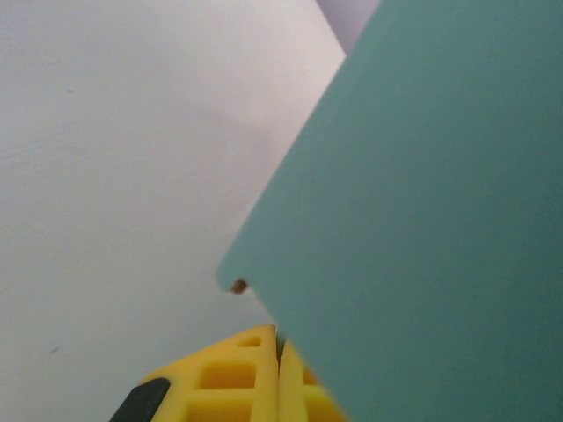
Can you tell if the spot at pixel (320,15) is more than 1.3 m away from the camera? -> No
